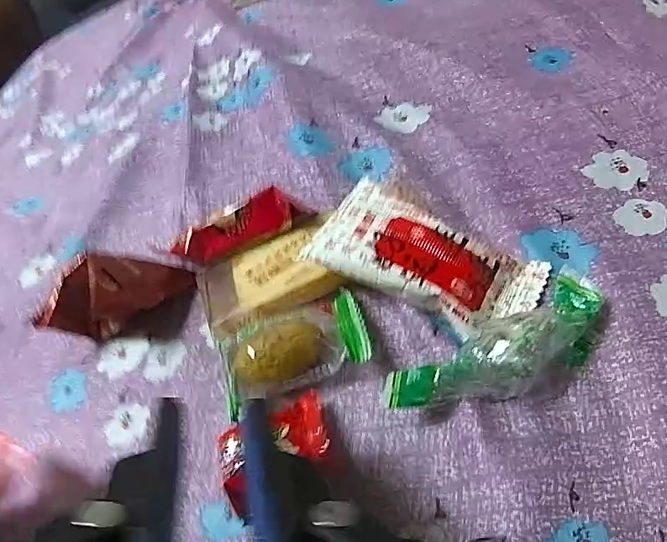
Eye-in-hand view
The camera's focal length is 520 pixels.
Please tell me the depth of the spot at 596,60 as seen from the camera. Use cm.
21.9 centimetres.
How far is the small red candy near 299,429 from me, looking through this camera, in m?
0.147 metres.
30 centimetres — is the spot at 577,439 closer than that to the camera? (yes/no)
Yes.
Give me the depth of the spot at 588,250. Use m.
0.162 metres.
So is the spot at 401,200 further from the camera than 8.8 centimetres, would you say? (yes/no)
Yes.
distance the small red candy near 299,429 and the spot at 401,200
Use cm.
8.0 centimetres.
